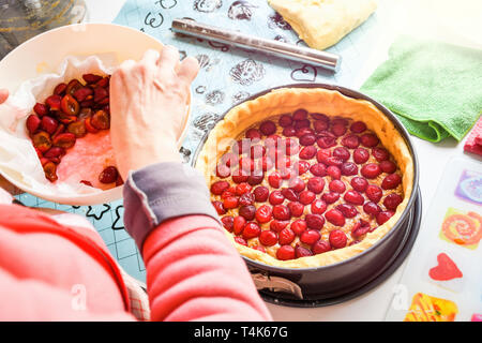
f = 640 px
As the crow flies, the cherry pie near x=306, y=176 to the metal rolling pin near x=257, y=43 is 21.2 cm.
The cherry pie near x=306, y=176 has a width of 25.0 cm.
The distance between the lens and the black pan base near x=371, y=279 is 68.7 cm.
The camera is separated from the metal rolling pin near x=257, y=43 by 85.8 cm.
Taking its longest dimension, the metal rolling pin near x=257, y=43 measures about 22.7 cm.
